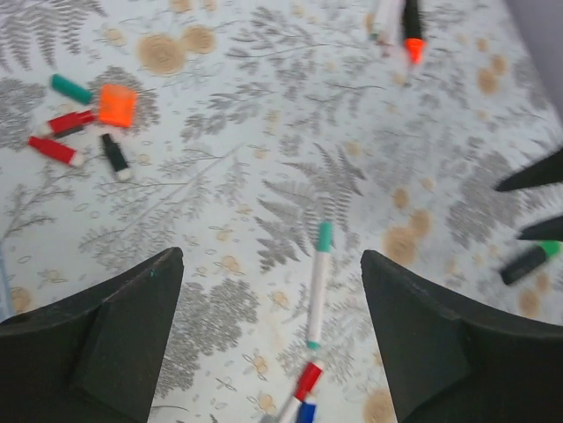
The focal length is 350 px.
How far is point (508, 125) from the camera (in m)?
0.477
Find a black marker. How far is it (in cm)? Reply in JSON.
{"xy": [112, 150], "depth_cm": 28.3}
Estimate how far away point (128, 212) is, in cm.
29.1
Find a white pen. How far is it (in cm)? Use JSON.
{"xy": [321, 262], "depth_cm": 34.6}
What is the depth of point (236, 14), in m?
0.348
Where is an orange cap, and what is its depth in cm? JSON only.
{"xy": [415, 44], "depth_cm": 41.3}
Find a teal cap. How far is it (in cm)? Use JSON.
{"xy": [325, 229], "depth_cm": 35.0}
